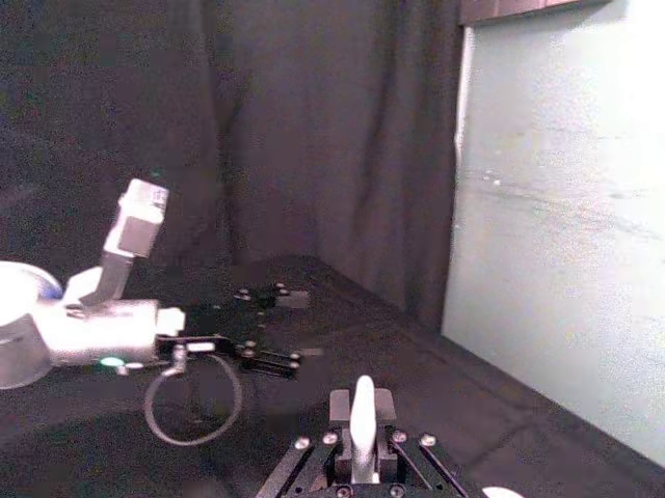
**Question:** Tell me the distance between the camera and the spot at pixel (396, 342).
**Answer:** about 586 millimeters

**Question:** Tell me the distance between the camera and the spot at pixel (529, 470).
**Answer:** about 383 millimeters

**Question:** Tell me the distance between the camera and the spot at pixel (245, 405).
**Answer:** about 472 millimeters

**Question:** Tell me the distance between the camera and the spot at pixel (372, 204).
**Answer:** about 922 millimeters

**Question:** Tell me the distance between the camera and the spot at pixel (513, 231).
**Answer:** about 818 millimeters

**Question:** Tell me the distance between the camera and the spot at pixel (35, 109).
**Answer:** about 645 millimeters

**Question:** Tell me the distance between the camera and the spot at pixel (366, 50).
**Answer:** about 789 millimeters

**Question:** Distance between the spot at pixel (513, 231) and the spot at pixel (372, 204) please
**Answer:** about 300 millimeters

